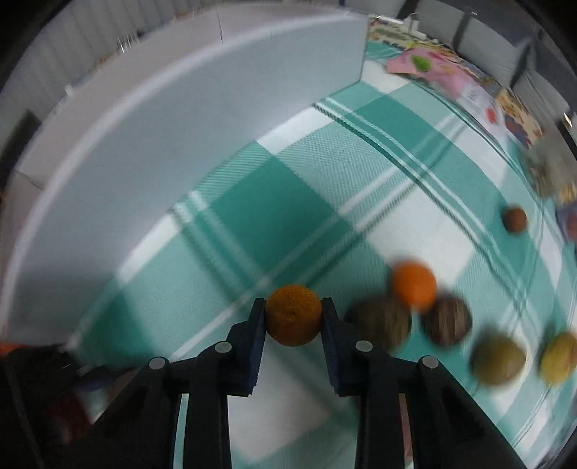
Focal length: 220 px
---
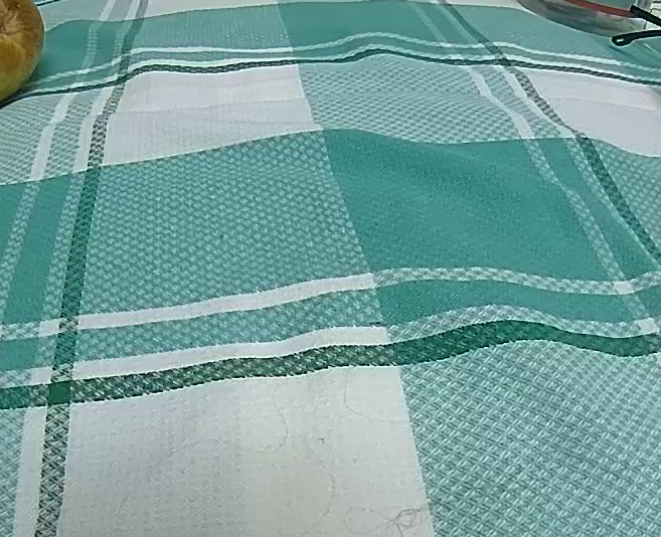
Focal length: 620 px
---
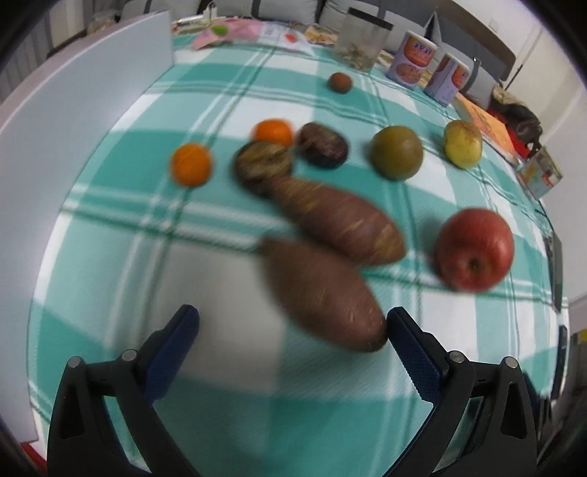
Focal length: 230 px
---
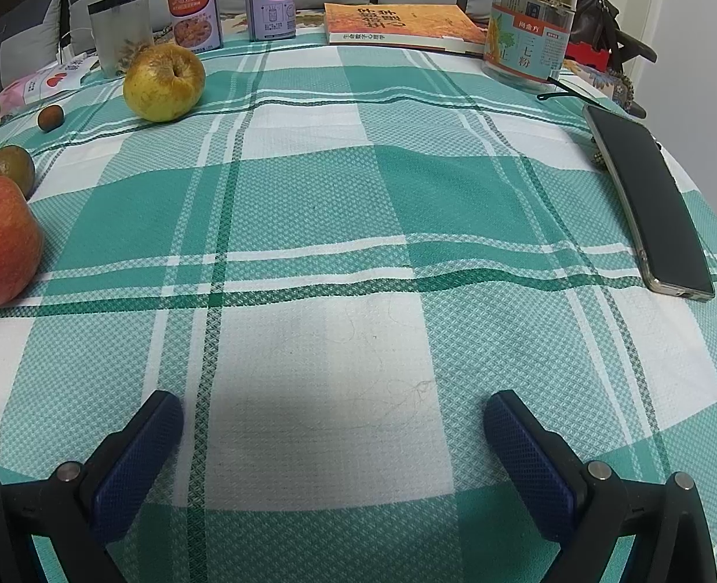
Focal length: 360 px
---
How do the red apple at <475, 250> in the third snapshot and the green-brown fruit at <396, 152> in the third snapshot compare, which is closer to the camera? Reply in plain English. Should be the red apple.
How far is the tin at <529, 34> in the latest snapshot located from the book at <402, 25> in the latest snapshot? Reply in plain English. ~16.7 cm
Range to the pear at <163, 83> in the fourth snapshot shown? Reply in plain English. Looks like 19.1 cm.
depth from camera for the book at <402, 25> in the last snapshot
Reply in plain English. 35.1 cm.
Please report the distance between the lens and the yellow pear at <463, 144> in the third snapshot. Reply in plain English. About 19.2 cm from the camera.
